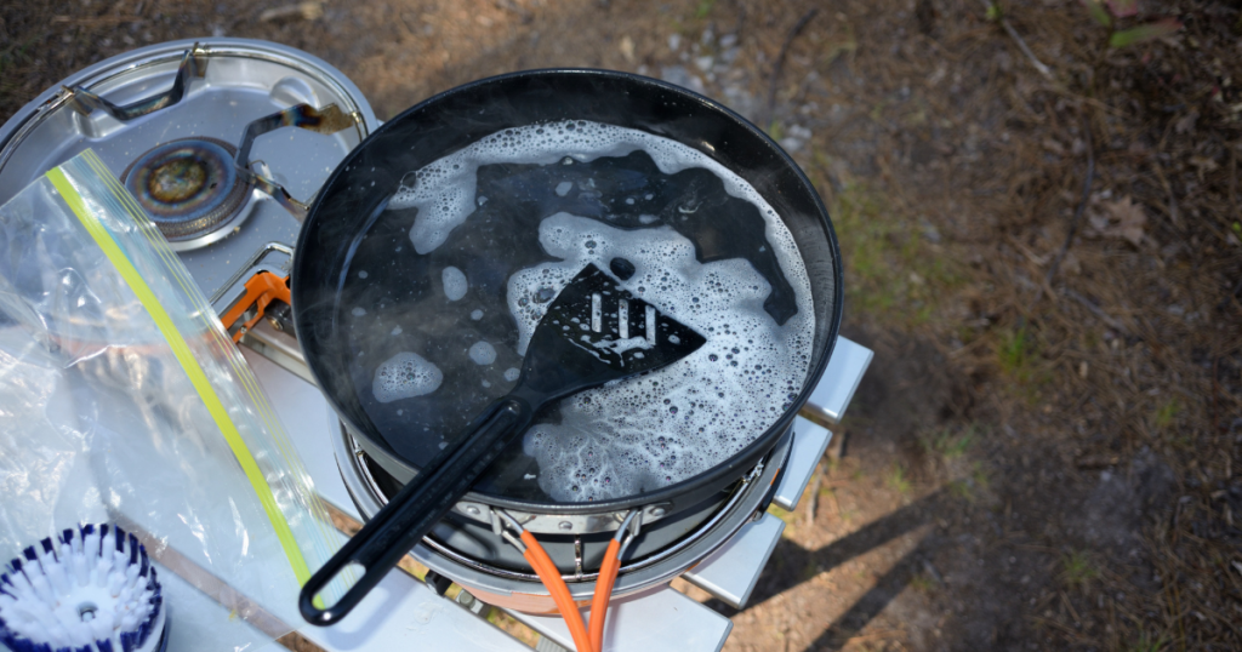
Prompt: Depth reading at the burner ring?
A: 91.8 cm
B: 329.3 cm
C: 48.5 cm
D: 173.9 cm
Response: C

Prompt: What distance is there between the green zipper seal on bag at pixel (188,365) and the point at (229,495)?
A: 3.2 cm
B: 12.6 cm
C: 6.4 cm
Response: C

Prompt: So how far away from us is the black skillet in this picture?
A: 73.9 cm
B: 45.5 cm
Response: B

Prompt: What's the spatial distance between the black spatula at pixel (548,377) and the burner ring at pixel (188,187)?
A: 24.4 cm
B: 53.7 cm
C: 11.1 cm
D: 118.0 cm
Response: A

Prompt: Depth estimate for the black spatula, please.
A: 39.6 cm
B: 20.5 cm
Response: A

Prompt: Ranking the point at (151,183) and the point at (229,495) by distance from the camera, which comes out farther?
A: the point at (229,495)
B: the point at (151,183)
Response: B

